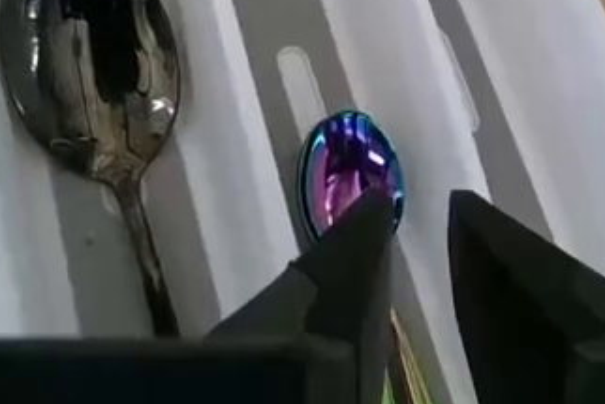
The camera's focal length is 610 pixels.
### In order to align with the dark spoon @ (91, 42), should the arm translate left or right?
left

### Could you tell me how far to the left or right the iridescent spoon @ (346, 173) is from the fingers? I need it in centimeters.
1.6 to the left

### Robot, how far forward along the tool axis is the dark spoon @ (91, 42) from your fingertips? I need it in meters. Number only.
0.054

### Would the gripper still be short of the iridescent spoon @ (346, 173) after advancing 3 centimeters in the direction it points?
Yes

